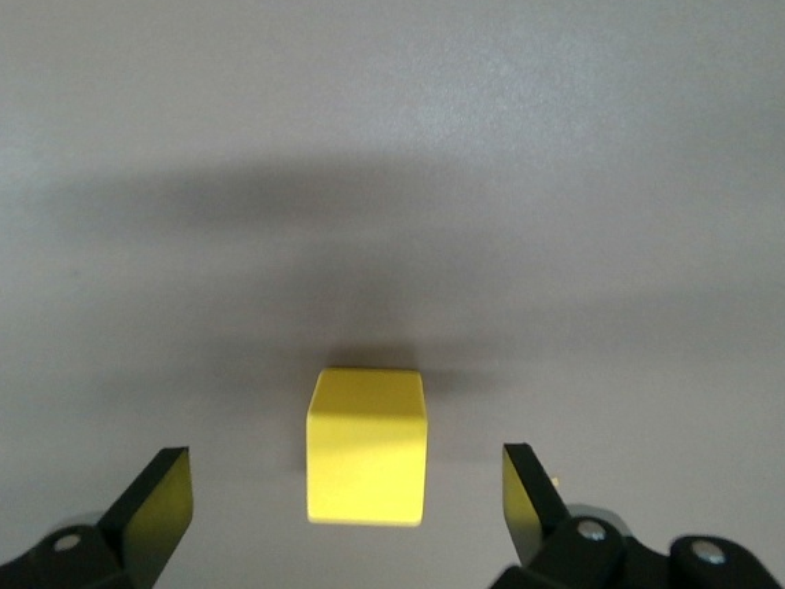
grip width for the yellow block: 0.048 m.
range to the yellow block: 0.214 m.
